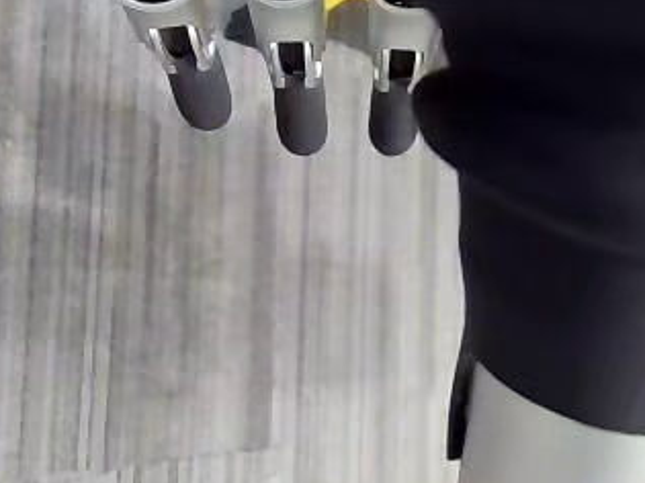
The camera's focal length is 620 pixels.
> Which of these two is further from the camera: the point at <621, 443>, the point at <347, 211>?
The point at <347, 211>
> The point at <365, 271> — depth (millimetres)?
Approximately 773 mm
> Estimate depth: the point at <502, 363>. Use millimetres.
Approximately 72 mm
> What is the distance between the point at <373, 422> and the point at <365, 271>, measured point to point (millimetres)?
Approximately 190 mm
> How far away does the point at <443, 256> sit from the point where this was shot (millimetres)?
Approximately 847 mm
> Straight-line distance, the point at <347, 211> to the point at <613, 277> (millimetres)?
Approximately 705 mm
